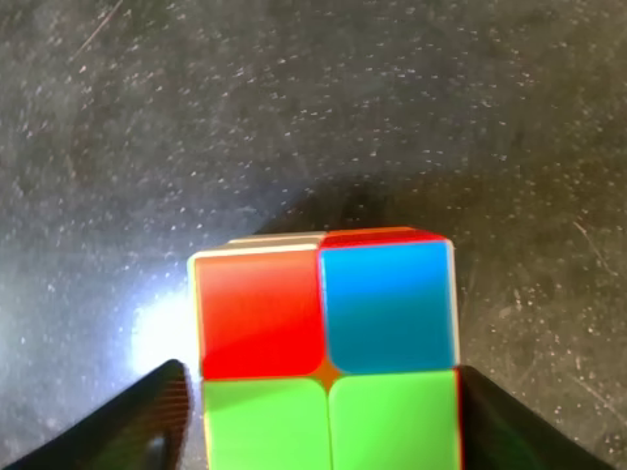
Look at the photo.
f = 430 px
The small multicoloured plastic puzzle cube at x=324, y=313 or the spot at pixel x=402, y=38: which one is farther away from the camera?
the spot at pixel x=402, y=38

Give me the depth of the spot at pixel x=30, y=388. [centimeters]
14.4cm

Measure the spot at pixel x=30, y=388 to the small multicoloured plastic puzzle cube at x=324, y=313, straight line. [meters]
0.121m

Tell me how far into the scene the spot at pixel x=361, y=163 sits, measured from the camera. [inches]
5.1in

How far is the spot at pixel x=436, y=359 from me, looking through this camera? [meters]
0.082m

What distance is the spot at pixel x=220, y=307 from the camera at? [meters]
0.083m

